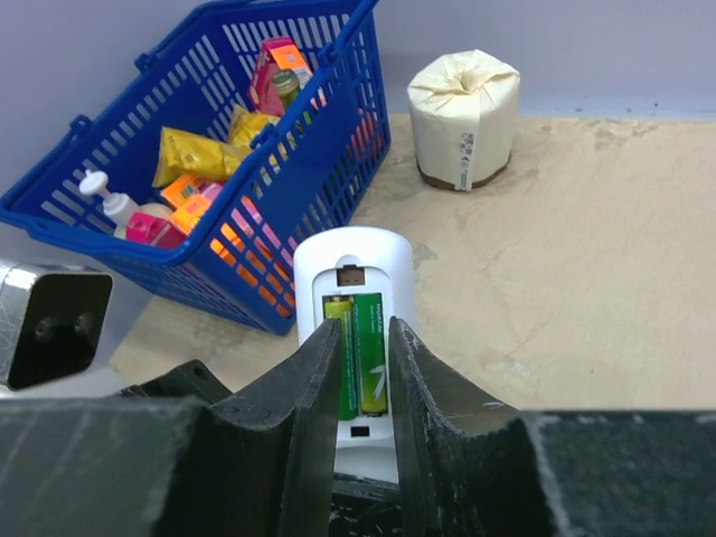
Kindly provide the distance between the surface at <436, 415> and the surface at <443, 321>. Use centimeters. Number only. 39.6
If you measured from the camera, would the surface at <676, 37> or the surface at <436, 415> be closer? surface at <436, 415>
What's the depth to the surface at <78, 121>, in centimeters? Number only. 49.3
Estimate depth: the surface at <55, 134>. Use centimeters. Number only. 49.7
What is the distance between the camera and the surface at <420, 55>, in centimeters? Number only. 62.3
Could you estimate how far the surface at <521, 179> is from the camera, in centimeters? Number only. 53.4
Depth to the surface at <443, 321>, please. Use centimeters. Number only. 45.9
